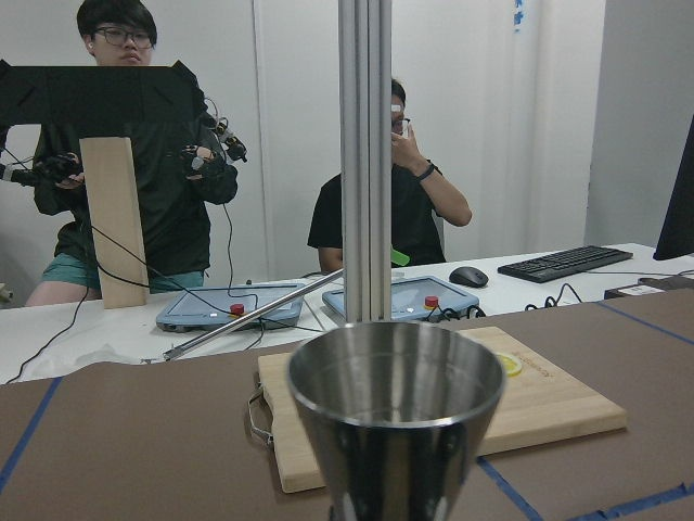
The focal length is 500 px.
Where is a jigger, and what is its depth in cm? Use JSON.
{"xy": [396, 398], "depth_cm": 13.6}
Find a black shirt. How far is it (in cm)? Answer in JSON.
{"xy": [413, 228], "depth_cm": 178.4}
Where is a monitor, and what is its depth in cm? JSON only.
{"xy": [676, 243], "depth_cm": 96.5}
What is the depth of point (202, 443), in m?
0.478
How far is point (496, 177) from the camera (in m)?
2.864
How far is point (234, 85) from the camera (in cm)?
240.0
